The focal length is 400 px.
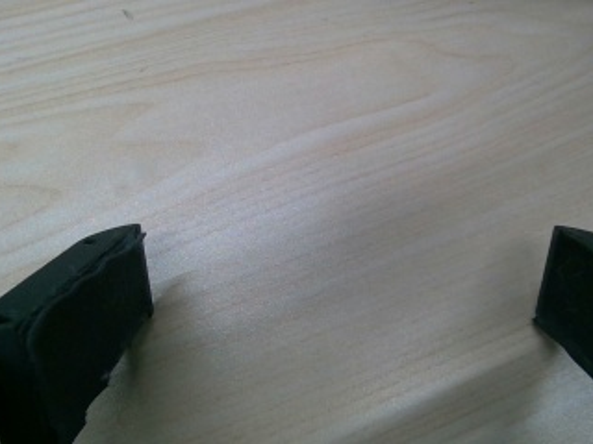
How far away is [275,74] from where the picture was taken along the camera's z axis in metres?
0.13

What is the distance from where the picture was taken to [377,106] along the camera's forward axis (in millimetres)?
127

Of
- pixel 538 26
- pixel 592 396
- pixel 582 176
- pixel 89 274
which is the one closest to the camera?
pixel 89 274

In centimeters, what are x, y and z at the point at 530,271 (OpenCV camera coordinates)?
(6.1, 1.3, 10.3)

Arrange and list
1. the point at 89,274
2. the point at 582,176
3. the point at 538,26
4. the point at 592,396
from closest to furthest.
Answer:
the point at 89,274 → the point at 592,396 → the point at 582,176 → the point at 538,26

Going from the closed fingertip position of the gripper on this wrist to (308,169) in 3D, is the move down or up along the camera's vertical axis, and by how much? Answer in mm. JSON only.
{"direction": "up", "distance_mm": 23}

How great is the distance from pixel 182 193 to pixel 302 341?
0.176ft

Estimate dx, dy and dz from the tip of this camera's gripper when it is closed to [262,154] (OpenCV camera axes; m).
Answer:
(-0.024, -0.028, 0.008)

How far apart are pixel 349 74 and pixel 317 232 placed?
0.06 meters

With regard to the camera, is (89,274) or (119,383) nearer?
(89,274)

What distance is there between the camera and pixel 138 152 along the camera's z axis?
4.81 inches

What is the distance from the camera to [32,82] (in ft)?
0.45

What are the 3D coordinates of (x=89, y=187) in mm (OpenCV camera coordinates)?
(-60, -10, 118)

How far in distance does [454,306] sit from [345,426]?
3.9cm

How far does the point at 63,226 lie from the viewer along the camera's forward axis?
113 mm

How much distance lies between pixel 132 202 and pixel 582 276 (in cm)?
11.0

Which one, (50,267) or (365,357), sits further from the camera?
(365,357)

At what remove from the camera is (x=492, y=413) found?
0.09 m

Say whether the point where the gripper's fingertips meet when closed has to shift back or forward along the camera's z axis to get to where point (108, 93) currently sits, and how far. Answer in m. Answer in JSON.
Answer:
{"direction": "forward", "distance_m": 0.019}

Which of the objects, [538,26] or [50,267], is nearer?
[50,267]

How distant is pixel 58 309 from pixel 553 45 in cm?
16.4

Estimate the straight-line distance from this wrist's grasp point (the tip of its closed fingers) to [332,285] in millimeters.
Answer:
14

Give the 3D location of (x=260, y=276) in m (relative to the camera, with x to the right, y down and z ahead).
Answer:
(-0.009, 0.014, 0.105)

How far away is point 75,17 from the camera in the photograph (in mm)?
148

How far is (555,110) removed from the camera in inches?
4.88

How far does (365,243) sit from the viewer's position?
10.8 centimetres

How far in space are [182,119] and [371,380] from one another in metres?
0.09
